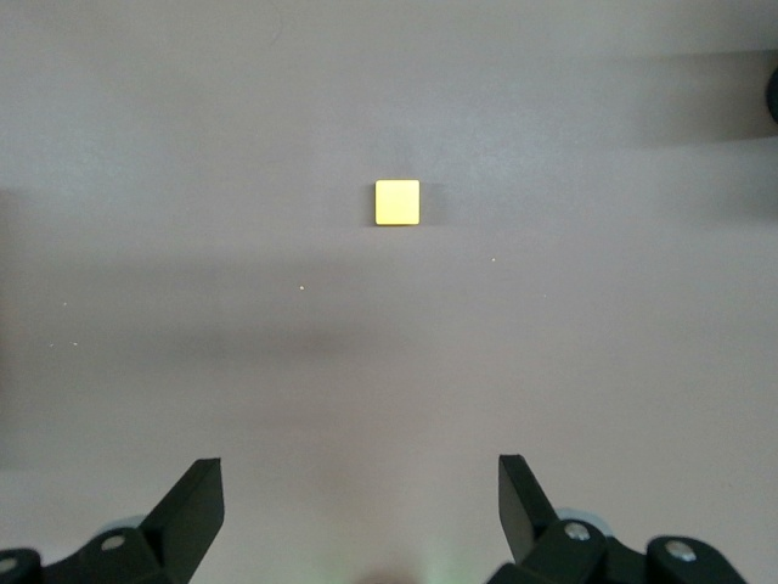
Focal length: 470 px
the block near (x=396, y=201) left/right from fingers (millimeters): right by 20
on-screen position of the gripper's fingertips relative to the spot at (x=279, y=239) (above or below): below
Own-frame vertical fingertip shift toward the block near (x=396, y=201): up
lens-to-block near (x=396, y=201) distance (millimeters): 547
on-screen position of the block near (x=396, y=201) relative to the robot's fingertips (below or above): above
